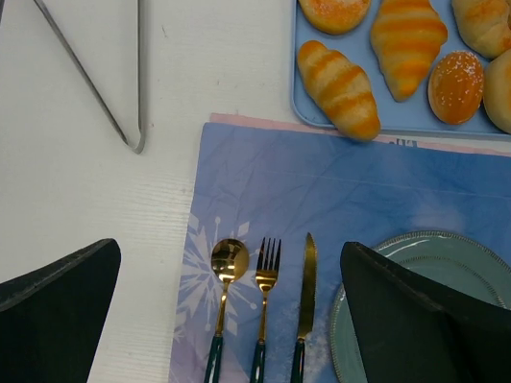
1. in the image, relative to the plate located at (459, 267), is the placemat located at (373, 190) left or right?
left
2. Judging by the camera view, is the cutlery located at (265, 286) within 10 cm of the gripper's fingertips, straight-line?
no
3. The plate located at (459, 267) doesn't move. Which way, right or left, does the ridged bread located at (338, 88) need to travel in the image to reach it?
right
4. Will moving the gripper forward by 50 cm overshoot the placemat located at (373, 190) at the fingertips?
yes
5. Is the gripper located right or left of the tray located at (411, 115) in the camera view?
left
